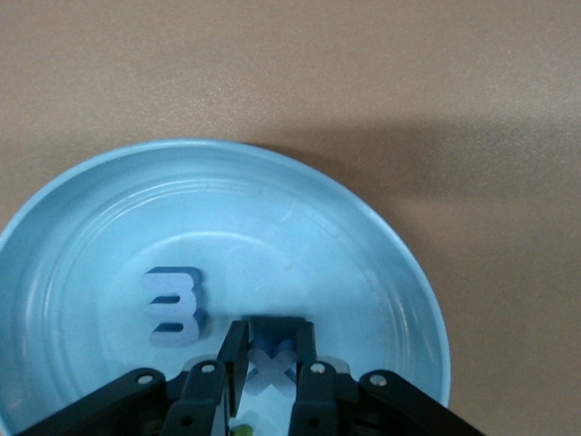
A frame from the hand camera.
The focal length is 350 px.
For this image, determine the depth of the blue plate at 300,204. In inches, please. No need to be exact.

6 inches, roughly.

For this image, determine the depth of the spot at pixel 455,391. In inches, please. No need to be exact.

7 inches, roughly.

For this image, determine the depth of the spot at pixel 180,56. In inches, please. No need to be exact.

6 inches, roughly.

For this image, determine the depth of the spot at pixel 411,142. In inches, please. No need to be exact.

6 inches, roughly.

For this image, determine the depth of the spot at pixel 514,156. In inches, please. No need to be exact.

6 inches, roughly.

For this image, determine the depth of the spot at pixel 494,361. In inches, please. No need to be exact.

6 inches, roughly.

